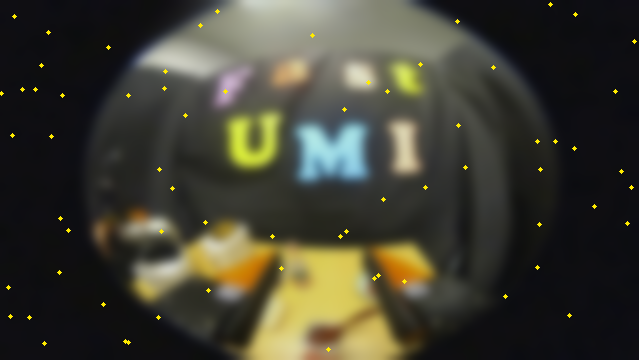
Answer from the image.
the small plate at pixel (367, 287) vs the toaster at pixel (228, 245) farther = The toaster
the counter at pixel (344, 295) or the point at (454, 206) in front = The counter at pixel (344, 295)
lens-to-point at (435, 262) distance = 69.3cm
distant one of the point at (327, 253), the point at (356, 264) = The point at (327, 253)
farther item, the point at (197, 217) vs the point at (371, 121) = The point at (197, 217)
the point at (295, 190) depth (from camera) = 75.2cm
